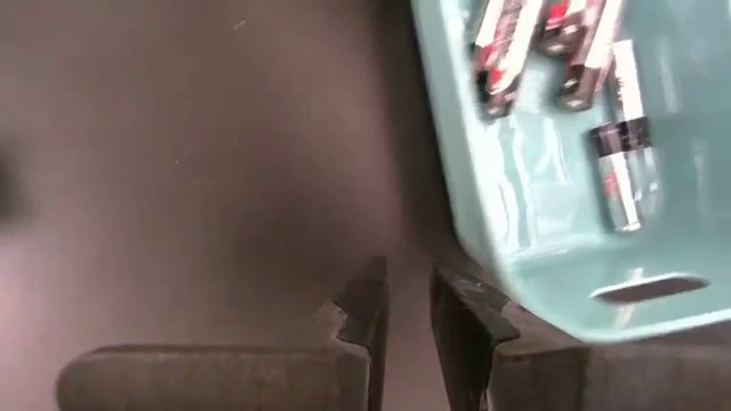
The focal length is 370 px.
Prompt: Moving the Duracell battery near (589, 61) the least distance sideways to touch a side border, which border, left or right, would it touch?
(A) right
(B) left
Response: (A)

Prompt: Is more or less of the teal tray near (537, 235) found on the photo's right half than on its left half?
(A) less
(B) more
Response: (B)

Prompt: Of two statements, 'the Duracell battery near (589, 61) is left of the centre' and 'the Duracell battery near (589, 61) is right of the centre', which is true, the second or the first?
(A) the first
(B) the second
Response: (B)

